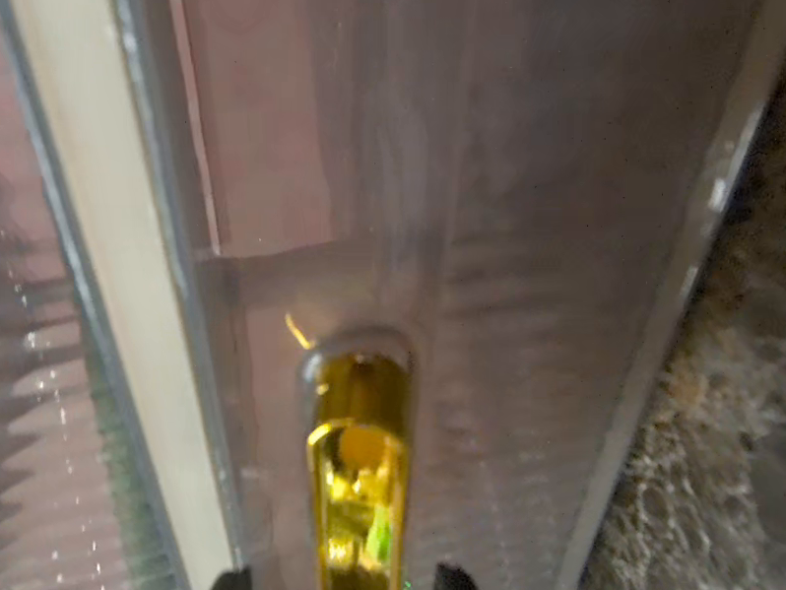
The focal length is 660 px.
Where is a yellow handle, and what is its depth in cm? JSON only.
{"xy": [359, 491], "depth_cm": 8.2}
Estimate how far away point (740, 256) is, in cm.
9.9
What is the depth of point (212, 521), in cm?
10.0
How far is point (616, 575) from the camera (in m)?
0.149
